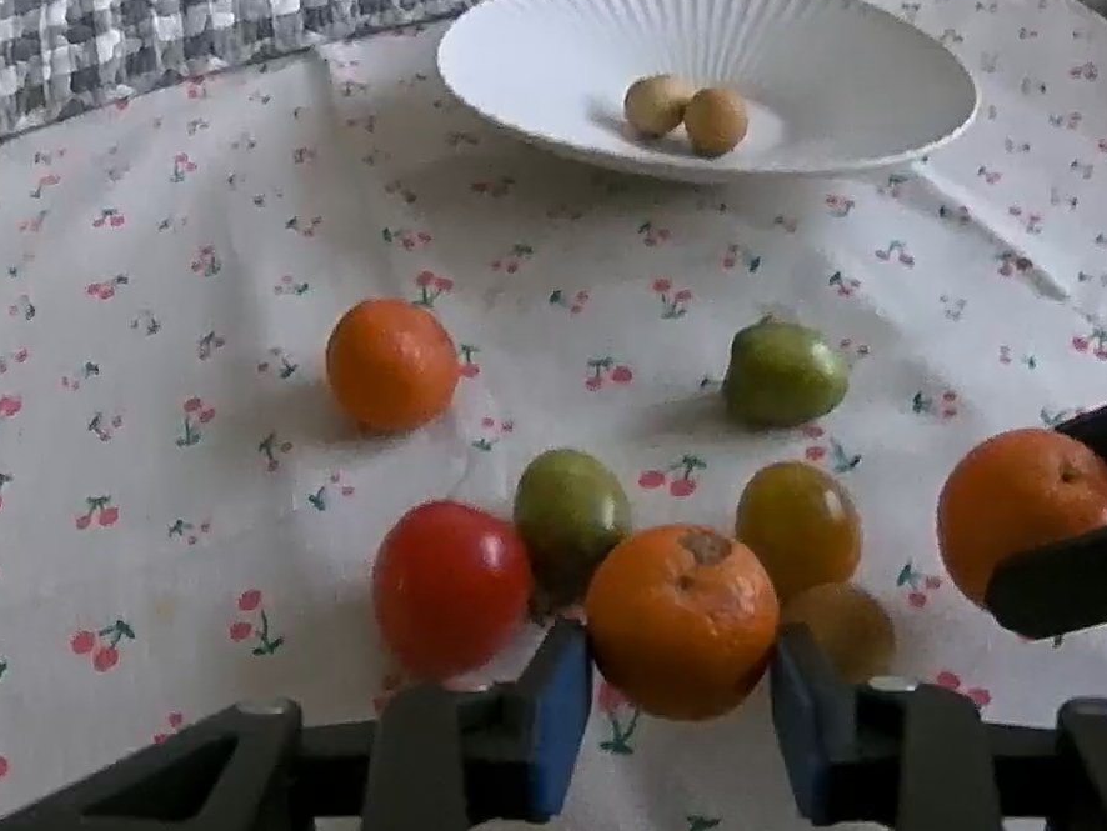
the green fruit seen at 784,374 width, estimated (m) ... 0.034
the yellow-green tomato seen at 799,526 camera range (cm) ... 20.5
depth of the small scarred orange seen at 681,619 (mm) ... 143
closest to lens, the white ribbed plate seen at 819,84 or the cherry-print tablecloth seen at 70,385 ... cherry-print tablecloth
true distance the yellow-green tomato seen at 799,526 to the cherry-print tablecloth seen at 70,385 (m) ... 0.232
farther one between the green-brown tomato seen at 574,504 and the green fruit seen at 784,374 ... green fruit
